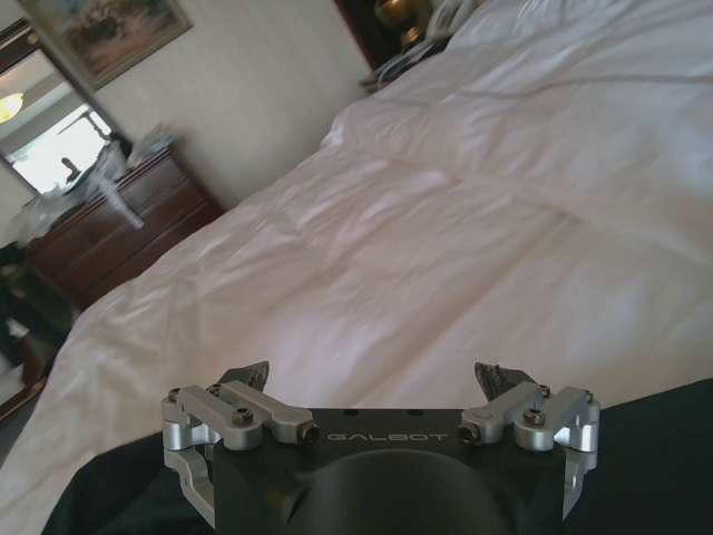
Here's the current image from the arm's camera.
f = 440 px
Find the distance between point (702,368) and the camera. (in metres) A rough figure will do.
Approximately 0.31 m.
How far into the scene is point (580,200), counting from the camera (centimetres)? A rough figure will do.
Approximately 48 cm.
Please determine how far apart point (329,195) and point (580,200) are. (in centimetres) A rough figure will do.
Approximately 68 cm.
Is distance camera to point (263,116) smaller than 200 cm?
No.
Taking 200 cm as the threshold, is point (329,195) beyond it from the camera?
No.
